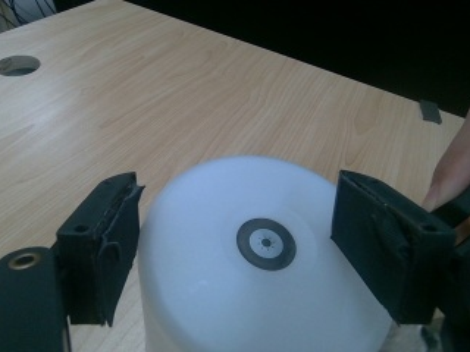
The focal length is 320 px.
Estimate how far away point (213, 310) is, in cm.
9.3
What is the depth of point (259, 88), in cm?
38.8
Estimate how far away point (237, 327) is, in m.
0.090
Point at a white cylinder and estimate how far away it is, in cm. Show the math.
Pixel: (251, 282)
Endpoints: (138, 253), (341, 253)
Span in the image = 341 − 138 = 203 px
Physical span ≈ 5.7 cm
Distance = focal length × physical span ÷ span in the image = 320 × 5.7 ÷ 203 = 9.0 cm
